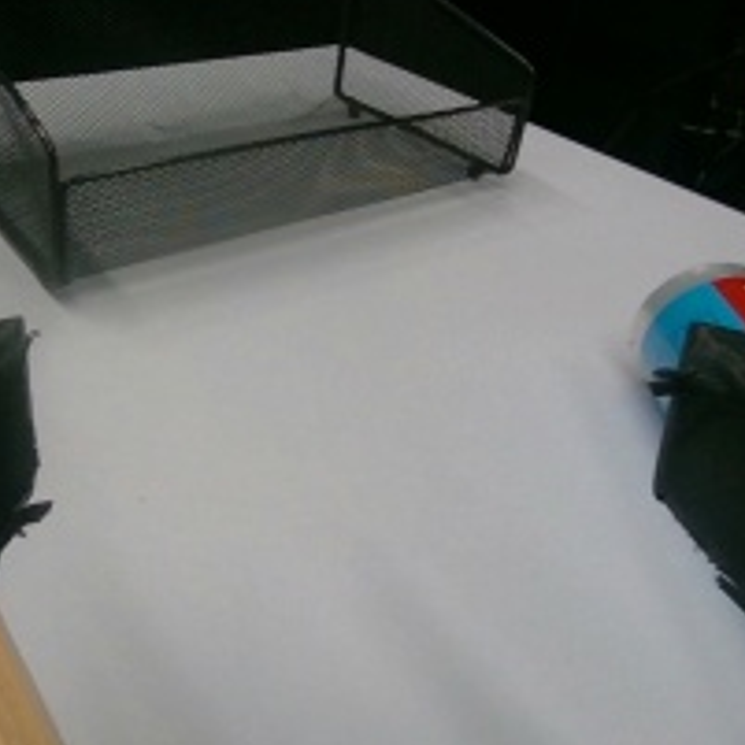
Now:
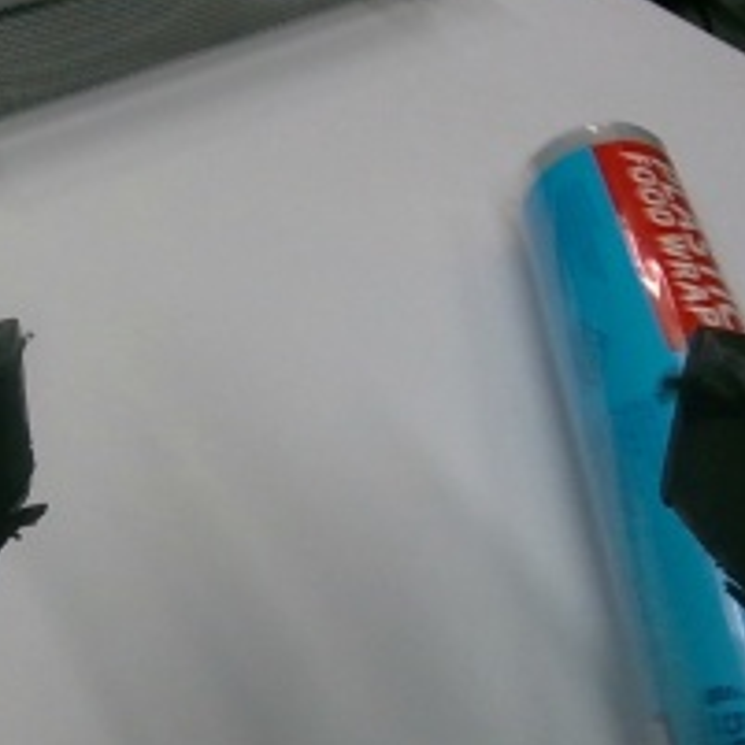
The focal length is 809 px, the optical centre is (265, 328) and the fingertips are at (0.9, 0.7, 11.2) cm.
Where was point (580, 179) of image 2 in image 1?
[704, 309]
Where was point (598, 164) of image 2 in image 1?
[722, 295]
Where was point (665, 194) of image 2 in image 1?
out of view
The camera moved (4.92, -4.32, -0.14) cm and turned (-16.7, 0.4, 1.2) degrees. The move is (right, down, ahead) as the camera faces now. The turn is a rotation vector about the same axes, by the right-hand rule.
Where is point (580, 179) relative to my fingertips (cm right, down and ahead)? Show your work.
In image 1: (704, 309)
Lens distortion: small
With the camera's turn undone = (704, 309) rotated by (16.7, -0.4, -1.2) degrees = (717, 55)
Disparity in x = 717 - 580 = 137 px
Pixels from centre = 717 - 265 = 452 px
Depth = (focal length * move right - pixels from centre * move ahead) / disparity = (809 * 4.92 - 452 * (-0.14)) / 137 = (3980.28 - (-63.28)) / 137 = 4043.56 / 137 = 29.5 cm
Right of the camera = (x - centre x) * depth / focal length = (580 - 265) * 29.5 / 809 = 11.5 cm
Down from the camera = (y - centre y) * depth / focal length = (179 - 328) * 29.5 / 809 = -5.4 cm
Offset = (right, down, depth) - fingertips = (11.5, -5.4, 29.5) - (0.9, 0.7, 11.2) = (10.6, -6.1, 18.3) cm
Is that point where the fingertips would close? no
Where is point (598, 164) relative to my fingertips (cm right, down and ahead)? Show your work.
In image 1: (722, 295)
Lens distortion: small
With the camera's turn undone = (722, 295) rotated by (16.7, -0.4, -1.2) degrees = (738, 39)
Disparity in x = 738 - 598 = 140 px
Pixels from centre = 738 - 265 = 473 px
Depth = (focal length * move right - pixels from centre * move ahead) / disparity = (809 * 4.92 - 473 * (-0.14)) / 140 = (3980.28 - (-66.22)) / 140 = 4046.5 / 140 = 28.9 cm
Right of the camera = (x - centre x) * depth / focal length = (598 - 265) * 28.9 / 809 = 11.9 cm
Down from the camera = (y - centre y) * depth / focal length = (164 - 328) * 28.9 / 809 = -5.9 cm
Offset = (right, down, depth) - fingertips = (11.9, -5.9, 28.9) - (0.9, 0.7, 11.2) = (11.0, -6.6, 17.7) cm
Is that point where the fingertips would close? no
